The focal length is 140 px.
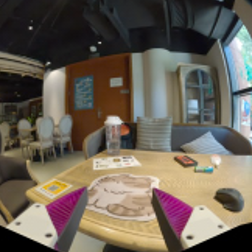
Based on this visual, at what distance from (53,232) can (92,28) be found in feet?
7.356

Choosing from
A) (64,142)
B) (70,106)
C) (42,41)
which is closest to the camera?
(42,41)

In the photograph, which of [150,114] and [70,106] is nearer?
[150,114]

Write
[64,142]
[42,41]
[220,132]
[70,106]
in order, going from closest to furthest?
[220,132] → [42,41] → [64,142] → [70,106]

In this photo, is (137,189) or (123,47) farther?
(123,47)

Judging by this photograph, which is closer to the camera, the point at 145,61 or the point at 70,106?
the point at 145,61

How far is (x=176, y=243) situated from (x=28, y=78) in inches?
219.30

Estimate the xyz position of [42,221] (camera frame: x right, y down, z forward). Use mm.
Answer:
(-60, 67, 65)

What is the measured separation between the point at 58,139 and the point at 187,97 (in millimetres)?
3099

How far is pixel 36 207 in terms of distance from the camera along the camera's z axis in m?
0.080

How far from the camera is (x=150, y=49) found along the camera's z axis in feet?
8.707

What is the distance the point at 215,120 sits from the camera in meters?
2.355

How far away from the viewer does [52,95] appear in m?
3.613

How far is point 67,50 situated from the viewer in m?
2.936

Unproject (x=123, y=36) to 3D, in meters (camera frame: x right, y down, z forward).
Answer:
(-0.018, -1.346, 1.706)

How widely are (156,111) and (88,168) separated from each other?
2472mm

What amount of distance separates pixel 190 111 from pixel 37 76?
460.4 centimetres

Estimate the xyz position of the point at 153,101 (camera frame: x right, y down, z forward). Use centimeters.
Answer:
(57.5, -51.8, 282.1)

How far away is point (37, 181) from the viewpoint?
976mm

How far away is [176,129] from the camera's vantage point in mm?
1583

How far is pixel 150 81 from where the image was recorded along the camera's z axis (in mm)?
2790

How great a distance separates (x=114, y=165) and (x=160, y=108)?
2421 millimetres

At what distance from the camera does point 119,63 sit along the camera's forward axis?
3107mm
